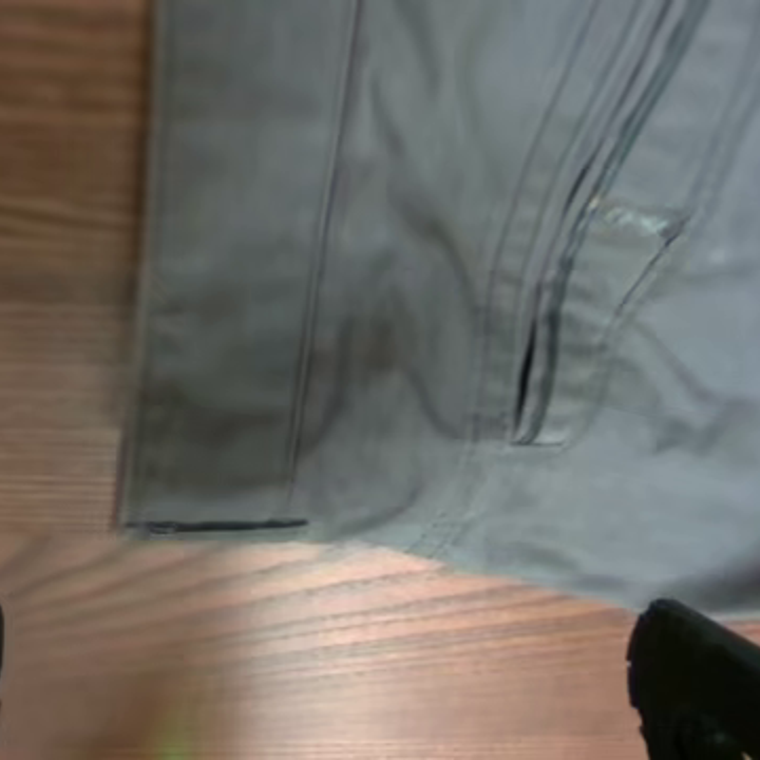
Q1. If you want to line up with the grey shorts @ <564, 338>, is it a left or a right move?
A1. The answer is right.

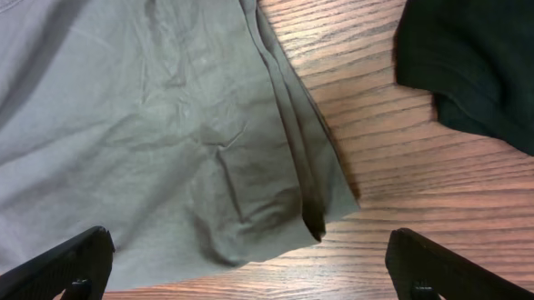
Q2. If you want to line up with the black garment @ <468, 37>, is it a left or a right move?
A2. The answer is right.

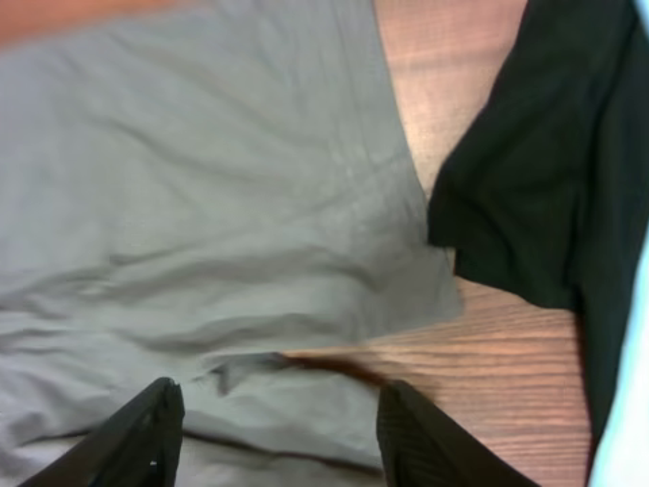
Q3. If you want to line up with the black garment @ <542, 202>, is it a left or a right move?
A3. The answer is right.

